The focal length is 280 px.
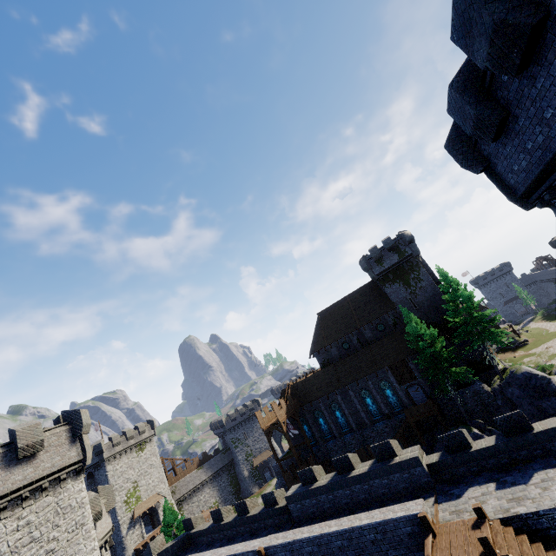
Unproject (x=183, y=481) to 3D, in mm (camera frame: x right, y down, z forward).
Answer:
(-19380, 41885, 57156)

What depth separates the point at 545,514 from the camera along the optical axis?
35.0ft

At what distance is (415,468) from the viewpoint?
51.4 ft

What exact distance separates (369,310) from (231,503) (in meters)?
53.8

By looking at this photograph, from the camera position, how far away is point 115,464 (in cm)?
4900

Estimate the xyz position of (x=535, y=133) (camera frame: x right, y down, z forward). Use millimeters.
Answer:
(6421, -3606, 6930)

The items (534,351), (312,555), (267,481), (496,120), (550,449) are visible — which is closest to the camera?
(496,120)

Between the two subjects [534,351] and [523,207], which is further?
[534,351]

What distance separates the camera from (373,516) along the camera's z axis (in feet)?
44.9

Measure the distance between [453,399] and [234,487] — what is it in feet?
177

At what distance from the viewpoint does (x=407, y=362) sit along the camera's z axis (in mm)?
35562

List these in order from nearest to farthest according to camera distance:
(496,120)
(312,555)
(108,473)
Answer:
(496,120) → (312,555) → (108,473)

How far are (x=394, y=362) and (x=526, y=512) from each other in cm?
2546

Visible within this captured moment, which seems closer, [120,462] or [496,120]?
[496,120]

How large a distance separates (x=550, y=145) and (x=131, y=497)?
66.5m

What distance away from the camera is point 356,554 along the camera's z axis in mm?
13578

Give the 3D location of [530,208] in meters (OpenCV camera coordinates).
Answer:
(8.73, -2.42, 9.62)

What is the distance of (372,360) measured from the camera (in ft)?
125

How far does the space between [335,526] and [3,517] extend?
19.2 meters

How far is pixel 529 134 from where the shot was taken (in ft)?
23.5

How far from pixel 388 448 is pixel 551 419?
8.27 meters

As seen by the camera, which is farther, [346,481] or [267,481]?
[267,481]

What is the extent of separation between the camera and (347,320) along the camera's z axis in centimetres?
4331
